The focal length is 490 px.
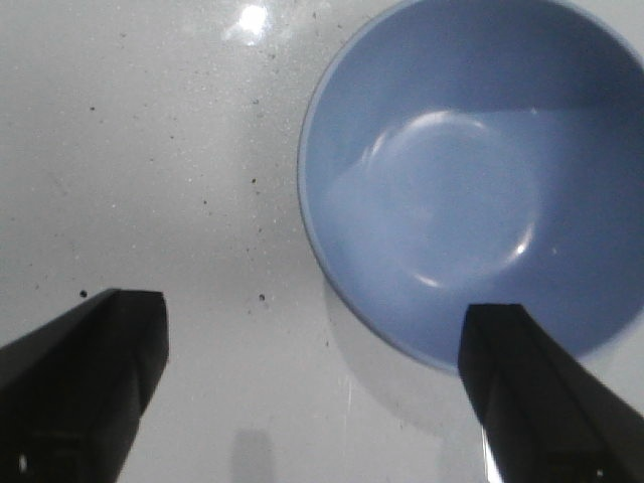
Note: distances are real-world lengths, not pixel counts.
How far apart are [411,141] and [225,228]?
0.305 feet

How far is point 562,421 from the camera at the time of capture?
0.242 ft

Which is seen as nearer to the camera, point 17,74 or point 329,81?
point 329,81

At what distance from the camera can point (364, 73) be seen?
194 millimetres

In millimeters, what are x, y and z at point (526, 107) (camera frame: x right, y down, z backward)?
(87, -48, -213)

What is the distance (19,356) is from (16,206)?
17.5 cm

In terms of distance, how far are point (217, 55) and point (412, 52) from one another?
3.66 inches

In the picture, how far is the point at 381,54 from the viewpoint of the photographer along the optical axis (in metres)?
0.19

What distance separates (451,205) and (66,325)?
0.17 meters

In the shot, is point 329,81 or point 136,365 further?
point 329,81

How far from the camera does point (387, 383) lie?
216 mm

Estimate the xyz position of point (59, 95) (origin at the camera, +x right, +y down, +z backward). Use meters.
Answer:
(-0.122, -0.058, -0.231)

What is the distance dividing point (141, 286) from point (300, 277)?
71 mm

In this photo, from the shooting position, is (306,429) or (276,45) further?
(276,45)

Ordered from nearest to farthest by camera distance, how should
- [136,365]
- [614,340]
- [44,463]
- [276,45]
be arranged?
[44,463], [136,365], [614,340], [276,45]

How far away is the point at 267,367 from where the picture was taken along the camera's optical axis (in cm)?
21.7

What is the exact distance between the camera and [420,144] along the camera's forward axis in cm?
22.4

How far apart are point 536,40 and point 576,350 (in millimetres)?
116

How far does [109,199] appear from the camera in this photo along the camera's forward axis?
22.5cm

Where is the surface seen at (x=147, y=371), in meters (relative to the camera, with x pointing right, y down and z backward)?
(-0.033, 0.029, -0.093)

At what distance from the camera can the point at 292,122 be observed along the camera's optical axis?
0.757ft

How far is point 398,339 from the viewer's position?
163 millimetres

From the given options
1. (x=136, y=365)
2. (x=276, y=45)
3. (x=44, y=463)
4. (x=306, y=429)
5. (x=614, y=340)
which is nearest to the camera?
(x=44, y=463)
